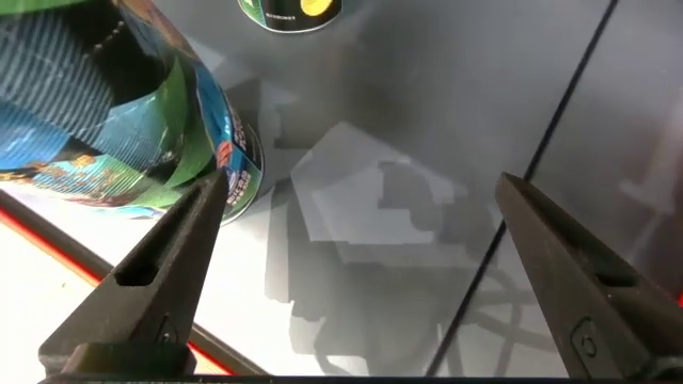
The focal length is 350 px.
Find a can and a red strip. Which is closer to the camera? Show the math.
Can: pixel (288, 16), depth ~ 20.0 cm
Red strip: pixel (32, 236), depth ~ 17.4 cm
Compare the depths: 17.4 < 20.0
Closer to the camera: red strip
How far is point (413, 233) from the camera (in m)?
0.175
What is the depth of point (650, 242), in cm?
17.0
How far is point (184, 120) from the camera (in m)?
0.097
